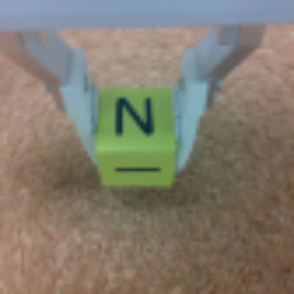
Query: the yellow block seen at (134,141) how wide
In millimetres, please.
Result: I'd say 33 mm.
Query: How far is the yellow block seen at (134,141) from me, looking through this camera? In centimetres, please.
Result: 16.4 cm from the camera.
